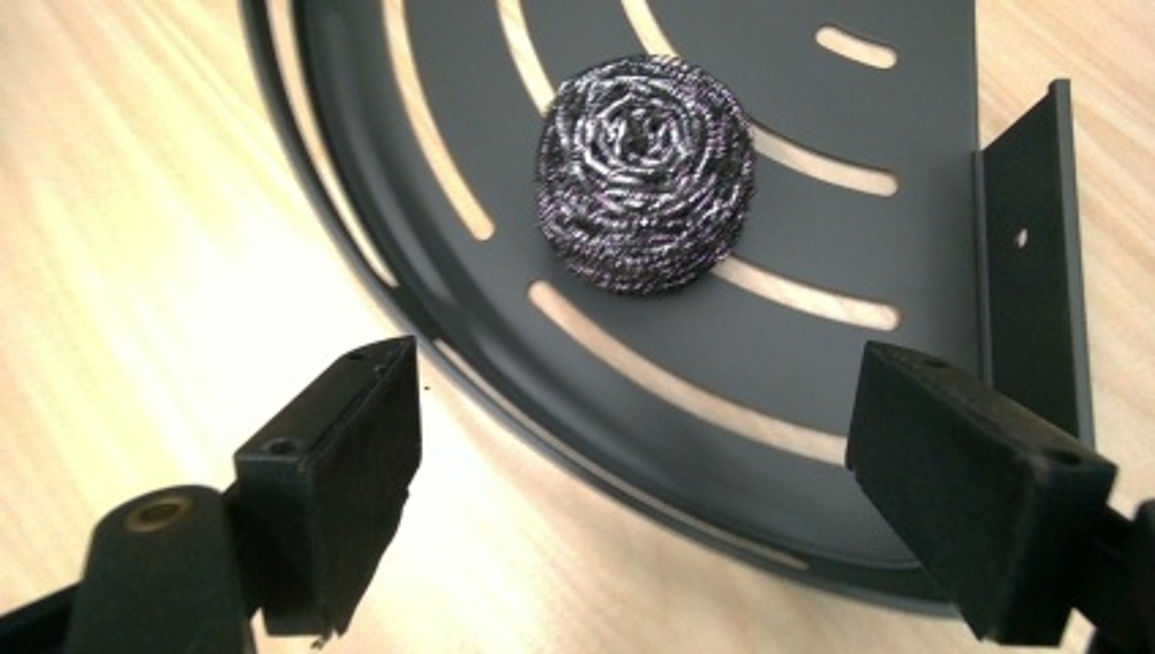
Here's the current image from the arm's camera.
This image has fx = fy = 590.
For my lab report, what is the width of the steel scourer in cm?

5.4 cm

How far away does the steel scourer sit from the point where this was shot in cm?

14.5 cm

